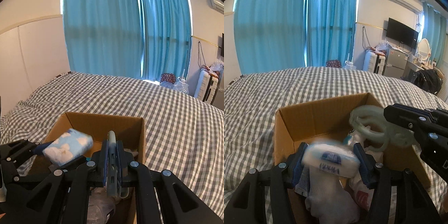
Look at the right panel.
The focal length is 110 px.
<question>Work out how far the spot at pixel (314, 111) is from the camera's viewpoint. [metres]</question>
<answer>0.188 m</answer>
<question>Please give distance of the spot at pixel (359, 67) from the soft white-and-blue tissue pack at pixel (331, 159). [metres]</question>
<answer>2.113 m</answer>
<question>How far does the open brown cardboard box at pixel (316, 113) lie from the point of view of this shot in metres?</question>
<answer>0.193 m</answer>
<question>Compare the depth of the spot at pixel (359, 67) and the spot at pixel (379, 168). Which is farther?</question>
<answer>The spot at pixel (359, 67)</answer>
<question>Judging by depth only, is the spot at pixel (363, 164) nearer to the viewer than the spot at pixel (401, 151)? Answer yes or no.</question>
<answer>Yes</answer>
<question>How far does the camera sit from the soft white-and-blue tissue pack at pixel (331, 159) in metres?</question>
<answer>0.086 m</answer>
